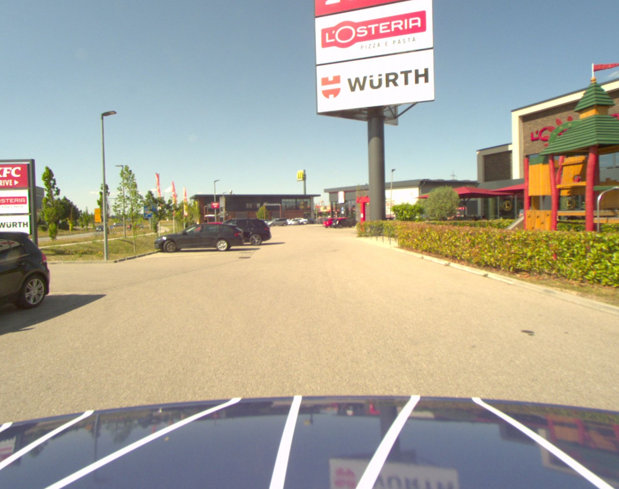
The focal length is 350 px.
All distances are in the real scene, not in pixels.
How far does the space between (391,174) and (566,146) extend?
24.9 metres

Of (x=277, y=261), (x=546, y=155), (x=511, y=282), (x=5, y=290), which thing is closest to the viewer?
(x=5, y=290)

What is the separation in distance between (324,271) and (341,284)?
2116mm

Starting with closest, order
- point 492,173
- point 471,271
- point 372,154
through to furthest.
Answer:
point 471,271
point 372,154
point 492,173

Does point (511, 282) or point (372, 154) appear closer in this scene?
point (511, 282)

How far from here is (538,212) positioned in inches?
465

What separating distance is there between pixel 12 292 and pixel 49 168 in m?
28.3

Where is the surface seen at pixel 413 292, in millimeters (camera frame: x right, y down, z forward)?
(2246, 1020, 7704)

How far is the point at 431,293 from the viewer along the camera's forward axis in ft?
24.8

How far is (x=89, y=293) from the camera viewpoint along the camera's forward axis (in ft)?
27.5

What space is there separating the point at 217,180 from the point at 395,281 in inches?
1154

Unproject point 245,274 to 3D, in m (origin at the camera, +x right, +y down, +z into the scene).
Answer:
(-1.99, 0.91, 10.74)

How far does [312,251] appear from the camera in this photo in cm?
1736

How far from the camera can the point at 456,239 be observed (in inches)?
410

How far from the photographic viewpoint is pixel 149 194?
2882 cm

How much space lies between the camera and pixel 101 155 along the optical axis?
1346 cm

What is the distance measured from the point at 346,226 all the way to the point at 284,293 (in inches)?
1665

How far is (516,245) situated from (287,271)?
6212mm

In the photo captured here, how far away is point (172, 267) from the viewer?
12.7 m

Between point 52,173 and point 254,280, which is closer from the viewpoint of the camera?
point 254,280

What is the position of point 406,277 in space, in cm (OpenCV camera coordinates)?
(257, 87, 948)

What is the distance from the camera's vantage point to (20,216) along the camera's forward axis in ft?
49.7

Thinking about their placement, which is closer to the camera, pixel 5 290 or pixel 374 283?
pixel 5 290
